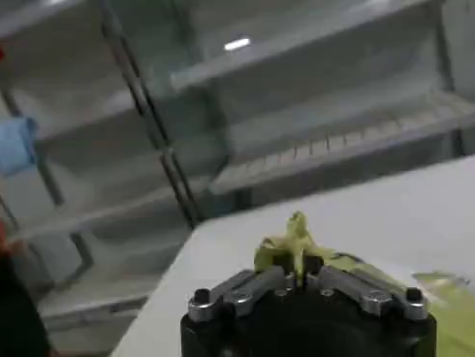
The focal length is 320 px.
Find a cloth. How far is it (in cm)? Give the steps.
Location: (7, 141)
Opposite edges: (4, 122), (23, 169)
Size in the image = sqrt((23 - 4)^2 + (169 - 122)^2) = 51 px
Real size: about 17.7 cm
Depth = focal length * real size / size in the image = 320 * 17.7 / 51 = 111.1 cm
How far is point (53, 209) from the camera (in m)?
1.62
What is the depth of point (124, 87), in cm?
138.7
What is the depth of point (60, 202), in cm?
161.9
